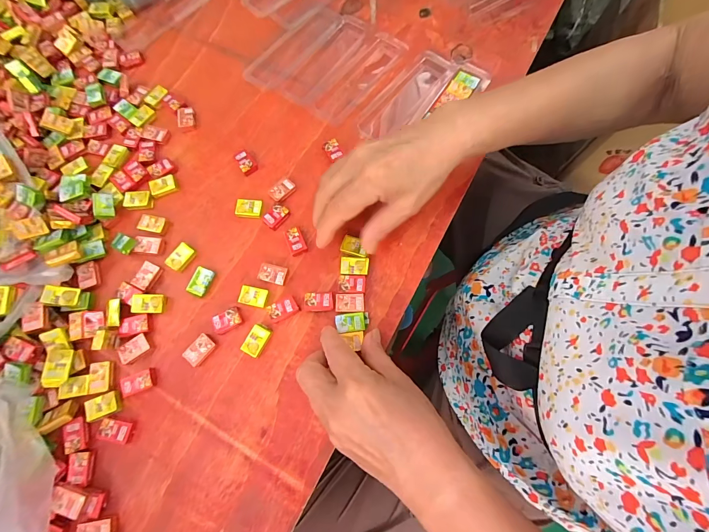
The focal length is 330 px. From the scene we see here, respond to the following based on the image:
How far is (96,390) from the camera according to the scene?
281 millimetres

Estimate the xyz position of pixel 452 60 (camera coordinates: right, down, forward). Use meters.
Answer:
(0.113, -0.237, 0.382)

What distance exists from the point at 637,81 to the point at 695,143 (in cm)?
9.1

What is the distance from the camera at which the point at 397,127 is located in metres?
0.36

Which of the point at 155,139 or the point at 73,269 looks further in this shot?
the point at 155,139

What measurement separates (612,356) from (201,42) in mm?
511

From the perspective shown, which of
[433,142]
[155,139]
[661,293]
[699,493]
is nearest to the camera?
[699,493]

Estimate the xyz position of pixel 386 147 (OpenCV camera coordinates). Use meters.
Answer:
(0.024, -0.091, 0.255)

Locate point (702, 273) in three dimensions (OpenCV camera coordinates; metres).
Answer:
(0.176, 0.004, 0.167)

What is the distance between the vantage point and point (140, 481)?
0.27 m

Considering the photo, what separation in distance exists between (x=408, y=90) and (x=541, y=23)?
18.5 centimetres

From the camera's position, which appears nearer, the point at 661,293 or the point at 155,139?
the point at 661,293

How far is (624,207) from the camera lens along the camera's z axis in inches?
8.73

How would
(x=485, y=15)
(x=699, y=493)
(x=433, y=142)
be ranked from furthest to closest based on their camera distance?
(x=485, y=15) > (x=433, y=142) > (x=699, y=493)

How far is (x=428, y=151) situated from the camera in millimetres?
253

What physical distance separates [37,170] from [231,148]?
19.8 centimetres

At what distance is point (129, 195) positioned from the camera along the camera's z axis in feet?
1.10

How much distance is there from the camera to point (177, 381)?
0.954 feet

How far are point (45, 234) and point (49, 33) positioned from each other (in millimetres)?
270

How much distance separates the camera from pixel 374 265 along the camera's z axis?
315 millimetres

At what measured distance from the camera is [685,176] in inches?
7.60

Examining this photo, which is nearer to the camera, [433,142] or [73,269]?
[433,142]

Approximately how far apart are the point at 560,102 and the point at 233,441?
387mm
